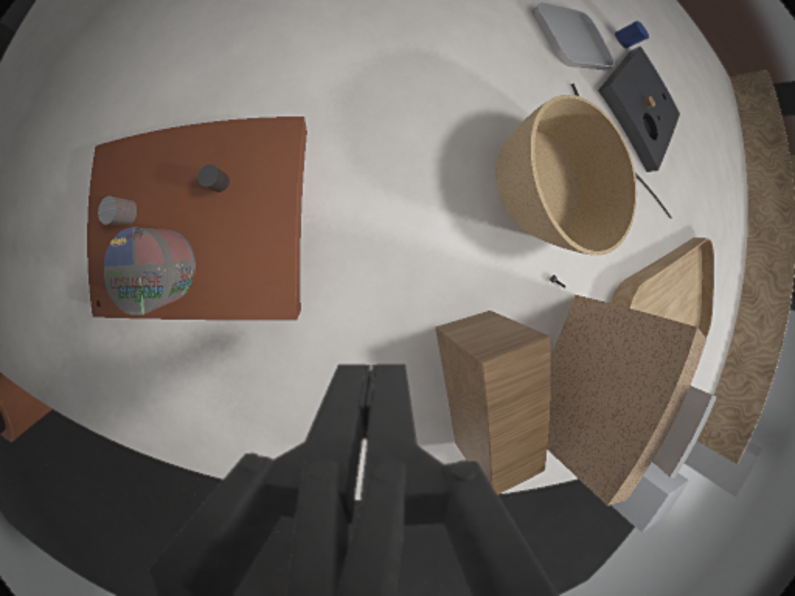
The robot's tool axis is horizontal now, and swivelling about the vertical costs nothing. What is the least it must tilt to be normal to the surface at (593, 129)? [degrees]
~8 deg
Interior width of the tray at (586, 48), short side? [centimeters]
~8 cm
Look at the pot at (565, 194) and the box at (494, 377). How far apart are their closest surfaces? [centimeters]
~6 cm
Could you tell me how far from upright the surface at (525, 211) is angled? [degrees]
~10 deg
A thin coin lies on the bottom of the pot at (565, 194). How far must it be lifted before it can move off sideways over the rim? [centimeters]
~6 cm
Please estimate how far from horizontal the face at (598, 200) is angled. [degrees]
~78 deg
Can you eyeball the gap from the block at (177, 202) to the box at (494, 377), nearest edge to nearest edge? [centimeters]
~10 cm
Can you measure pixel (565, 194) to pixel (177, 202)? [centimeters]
~30 cm
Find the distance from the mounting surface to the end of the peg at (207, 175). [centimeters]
~2 cm
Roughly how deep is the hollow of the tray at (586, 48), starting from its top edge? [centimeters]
~1 cm
